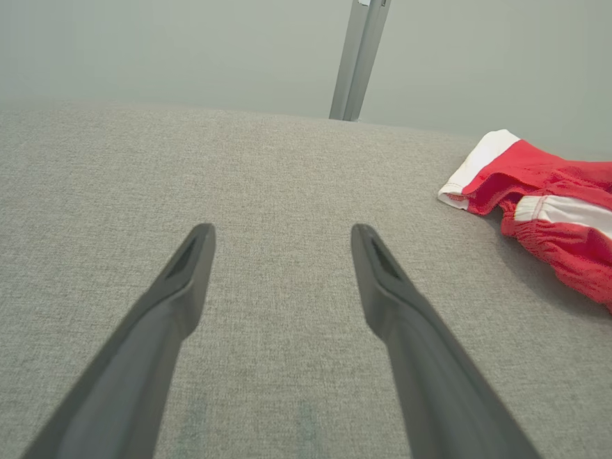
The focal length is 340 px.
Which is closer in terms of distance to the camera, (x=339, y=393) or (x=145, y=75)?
(x=339, y=393)

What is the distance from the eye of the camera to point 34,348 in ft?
0.494

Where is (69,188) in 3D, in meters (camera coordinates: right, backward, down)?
(-0.176, -0.234, -0.031)

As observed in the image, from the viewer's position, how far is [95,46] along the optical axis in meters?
0.590

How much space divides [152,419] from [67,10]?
76.1 cm

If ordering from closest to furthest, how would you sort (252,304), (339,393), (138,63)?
1. (339,393)
2. (252,304)
3. (138,63)

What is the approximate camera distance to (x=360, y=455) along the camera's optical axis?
0.151m

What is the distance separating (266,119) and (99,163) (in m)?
0.195

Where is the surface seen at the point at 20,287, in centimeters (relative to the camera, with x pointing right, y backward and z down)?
(-15.6, -17.0, 3.2)

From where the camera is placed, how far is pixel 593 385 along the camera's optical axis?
19.3cm

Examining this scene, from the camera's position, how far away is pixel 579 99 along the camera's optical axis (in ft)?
2.611

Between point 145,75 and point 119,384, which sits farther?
point 145,75

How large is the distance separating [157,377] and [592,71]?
3.337 ft

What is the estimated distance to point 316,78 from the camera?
0.689m

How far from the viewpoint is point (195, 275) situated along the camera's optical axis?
0.084 metres

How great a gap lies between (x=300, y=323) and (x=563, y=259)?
162 mm

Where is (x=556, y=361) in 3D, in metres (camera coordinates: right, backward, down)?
(0.138, -0.199, 0.073)

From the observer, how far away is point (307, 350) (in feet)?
0.583

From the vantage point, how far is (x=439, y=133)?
0.442 metres

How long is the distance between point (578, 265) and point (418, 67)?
2.020 ft

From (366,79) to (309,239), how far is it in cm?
59.0

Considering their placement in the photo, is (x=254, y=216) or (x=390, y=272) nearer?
(x=390, y=272)

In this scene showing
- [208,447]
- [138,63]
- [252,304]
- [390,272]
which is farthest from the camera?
[138,63]
